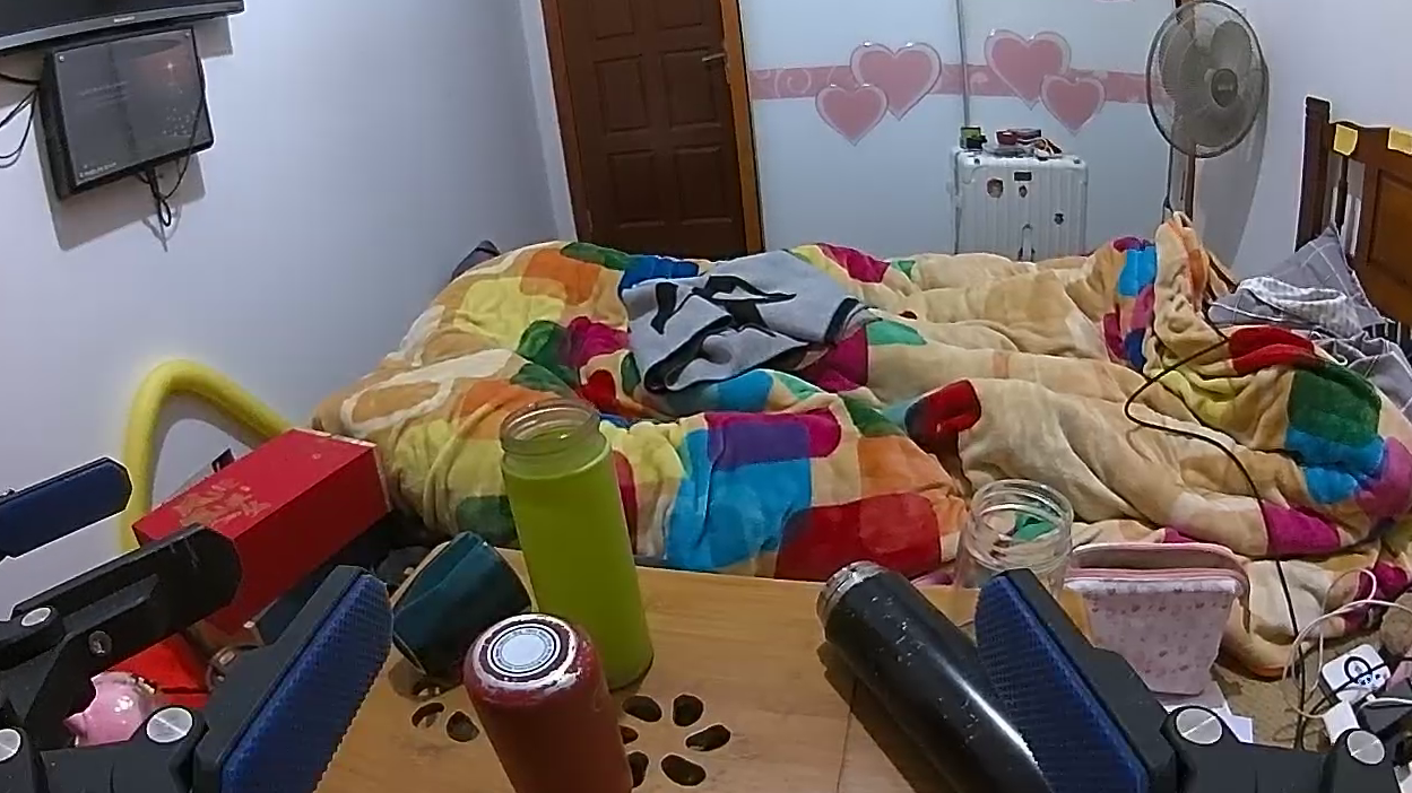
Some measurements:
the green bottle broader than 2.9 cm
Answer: yes
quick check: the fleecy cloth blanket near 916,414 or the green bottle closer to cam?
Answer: the green bottle
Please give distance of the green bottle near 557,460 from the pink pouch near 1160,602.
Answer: about 51.5 cm
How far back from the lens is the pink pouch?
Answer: about 47.6 cm
